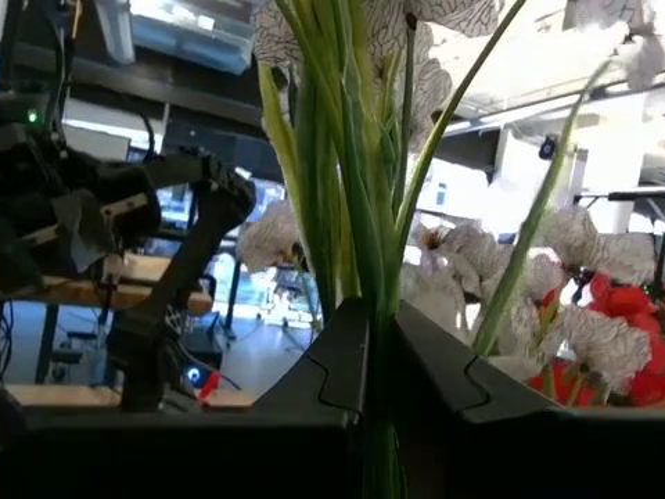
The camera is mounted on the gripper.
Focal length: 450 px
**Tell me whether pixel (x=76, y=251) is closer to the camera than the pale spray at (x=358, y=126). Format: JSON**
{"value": false}

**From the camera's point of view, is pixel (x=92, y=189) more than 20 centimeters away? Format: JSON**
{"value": true}

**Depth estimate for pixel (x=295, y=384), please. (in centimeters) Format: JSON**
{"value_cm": 6.6}

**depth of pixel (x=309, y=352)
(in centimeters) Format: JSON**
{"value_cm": 7.6}

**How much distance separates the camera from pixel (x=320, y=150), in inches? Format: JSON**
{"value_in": 4.2}

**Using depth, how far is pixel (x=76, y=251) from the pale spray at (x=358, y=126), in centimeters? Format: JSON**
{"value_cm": 33.2}

